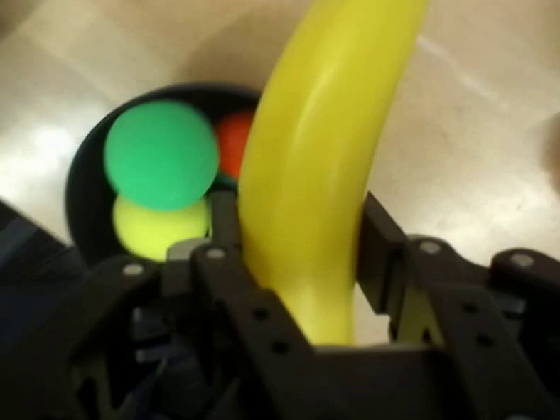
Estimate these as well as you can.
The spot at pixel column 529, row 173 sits 0.325 metres from the camera.
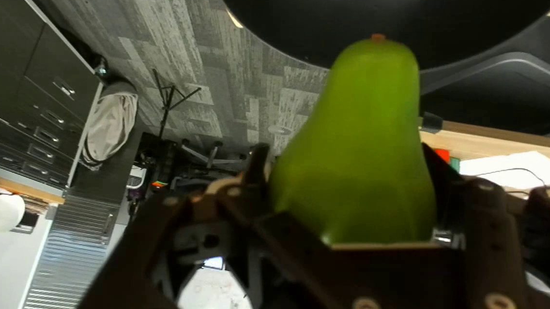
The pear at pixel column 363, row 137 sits 0.124 metres from the camera.
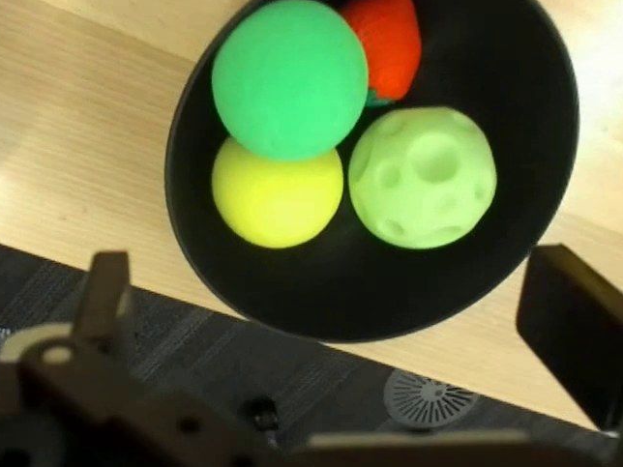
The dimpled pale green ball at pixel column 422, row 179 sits 0.308 metres from the camera.
